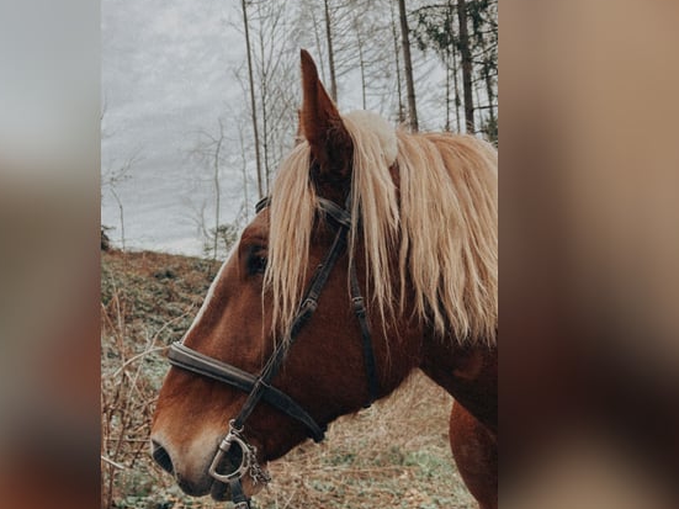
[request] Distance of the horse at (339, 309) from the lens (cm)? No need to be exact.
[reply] 96 centimetres.
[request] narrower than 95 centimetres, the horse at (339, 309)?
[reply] Yes.
